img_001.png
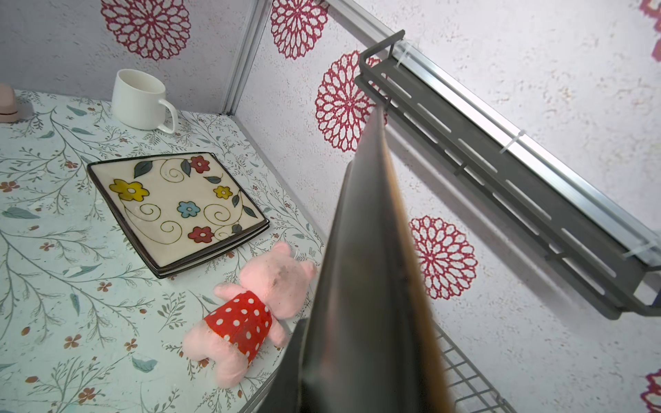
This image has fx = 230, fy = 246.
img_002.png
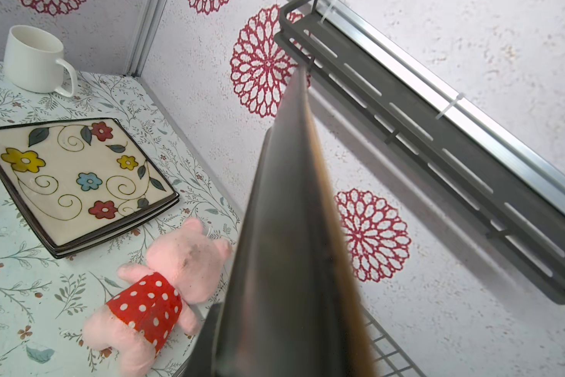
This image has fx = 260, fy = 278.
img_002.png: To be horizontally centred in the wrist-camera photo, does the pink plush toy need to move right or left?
right
